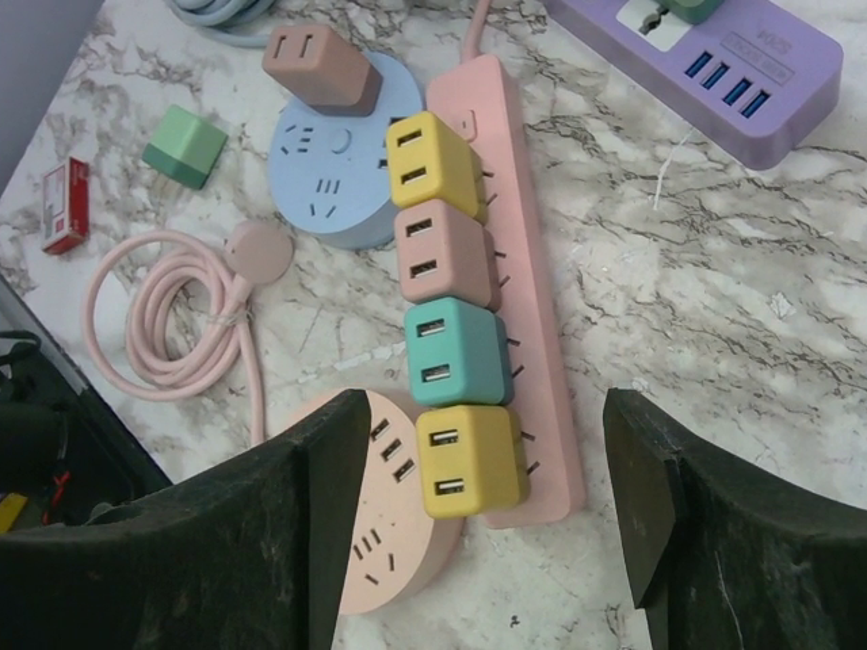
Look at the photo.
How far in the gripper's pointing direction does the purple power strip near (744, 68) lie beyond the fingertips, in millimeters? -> 153
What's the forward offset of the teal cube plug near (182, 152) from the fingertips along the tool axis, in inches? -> 10.3
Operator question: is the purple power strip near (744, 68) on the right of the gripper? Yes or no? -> Yes.
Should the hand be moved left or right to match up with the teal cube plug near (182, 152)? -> left
